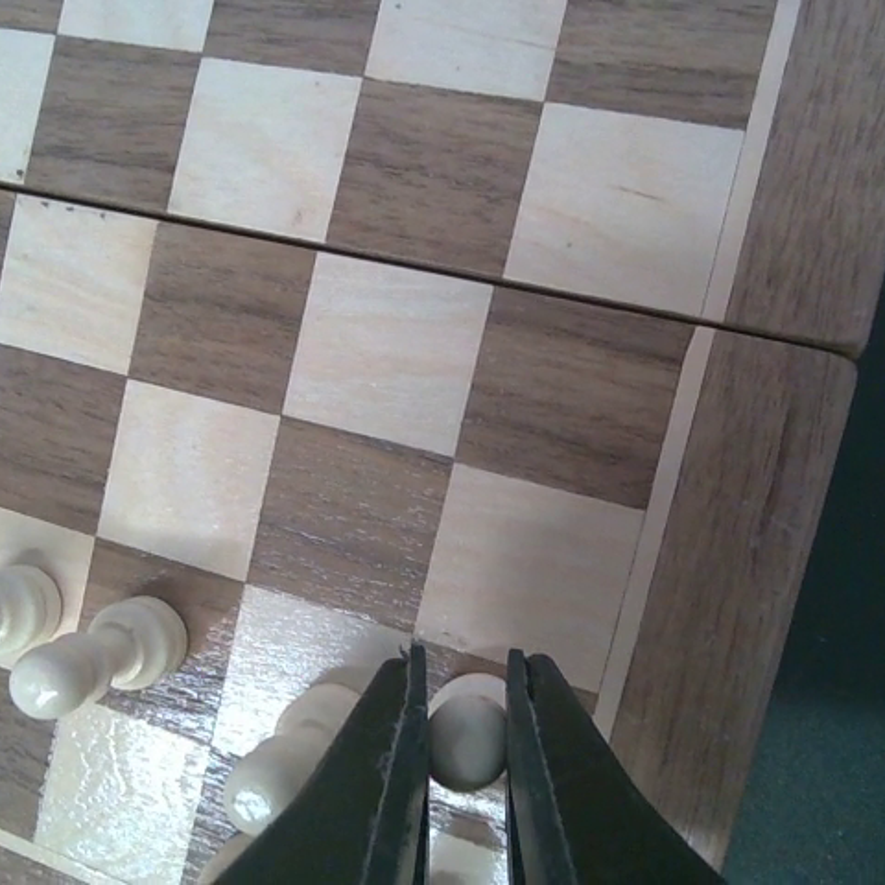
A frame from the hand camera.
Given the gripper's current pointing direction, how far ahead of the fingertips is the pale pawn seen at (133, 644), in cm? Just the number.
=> 1.9
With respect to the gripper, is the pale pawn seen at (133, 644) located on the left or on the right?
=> left
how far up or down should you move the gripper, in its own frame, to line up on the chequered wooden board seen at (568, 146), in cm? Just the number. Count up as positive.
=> 6.4
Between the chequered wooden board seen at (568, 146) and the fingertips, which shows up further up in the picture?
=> The chequered wooden board seen at (568, 146).
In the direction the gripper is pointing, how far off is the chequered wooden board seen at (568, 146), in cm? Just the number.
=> 5.0
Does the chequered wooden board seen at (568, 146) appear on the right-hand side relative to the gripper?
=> Yes.
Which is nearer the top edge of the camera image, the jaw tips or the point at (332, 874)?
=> The jaw tips.
